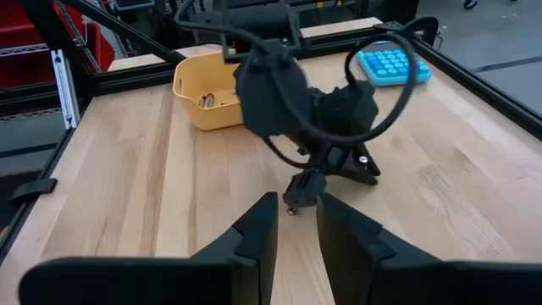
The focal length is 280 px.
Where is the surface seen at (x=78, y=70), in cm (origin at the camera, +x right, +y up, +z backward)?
(-38.5, 16.4, -53.8)

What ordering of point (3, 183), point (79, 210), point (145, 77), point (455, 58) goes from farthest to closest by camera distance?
1. point (455, 58)
2. point (3, 183)
3. point (145, 77)
4. point (79, 210)

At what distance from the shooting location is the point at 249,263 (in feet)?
0.174

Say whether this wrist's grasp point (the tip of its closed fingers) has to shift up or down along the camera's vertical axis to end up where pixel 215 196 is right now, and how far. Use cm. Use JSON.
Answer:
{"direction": "down", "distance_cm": 3.8}

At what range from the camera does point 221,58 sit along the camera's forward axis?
49.5 cm

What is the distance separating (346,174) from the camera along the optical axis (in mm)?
322

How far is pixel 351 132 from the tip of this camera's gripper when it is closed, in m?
0.170

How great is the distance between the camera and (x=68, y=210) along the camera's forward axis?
14.23 inches

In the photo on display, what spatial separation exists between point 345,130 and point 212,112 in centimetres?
23.6

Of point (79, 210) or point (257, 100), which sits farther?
point (79, 210)

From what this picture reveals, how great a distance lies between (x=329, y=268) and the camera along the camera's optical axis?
0.290 feet

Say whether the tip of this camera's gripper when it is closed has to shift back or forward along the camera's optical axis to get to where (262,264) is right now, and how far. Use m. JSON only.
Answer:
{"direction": "back", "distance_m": 0.048}

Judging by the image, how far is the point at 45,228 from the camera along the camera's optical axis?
0.345 metres

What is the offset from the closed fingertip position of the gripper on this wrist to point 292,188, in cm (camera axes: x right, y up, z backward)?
(1.1, -1.8, -18.1)

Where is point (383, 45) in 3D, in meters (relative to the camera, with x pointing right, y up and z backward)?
(0.234, 0.229, -0.576)

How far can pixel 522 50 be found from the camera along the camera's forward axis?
215.1 cm

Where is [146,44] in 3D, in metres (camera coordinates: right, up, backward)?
(-0.253, 0.218, -0.544)

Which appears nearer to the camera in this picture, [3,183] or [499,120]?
[499,120]

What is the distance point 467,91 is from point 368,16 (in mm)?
1915

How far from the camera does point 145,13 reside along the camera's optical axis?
2.268 m

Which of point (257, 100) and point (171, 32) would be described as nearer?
point (257, 100)

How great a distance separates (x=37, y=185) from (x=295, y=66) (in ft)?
1.342

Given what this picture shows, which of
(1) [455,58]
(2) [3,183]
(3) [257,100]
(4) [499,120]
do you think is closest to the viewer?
(3) [257,100]

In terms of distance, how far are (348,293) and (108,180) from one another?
1.354 feet

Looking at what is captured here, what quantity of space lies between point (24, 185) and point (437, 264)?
1.708ft

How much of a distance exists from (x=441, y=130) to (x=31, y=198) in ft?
1.978

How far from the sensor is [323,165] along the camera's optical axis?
29.3 cm
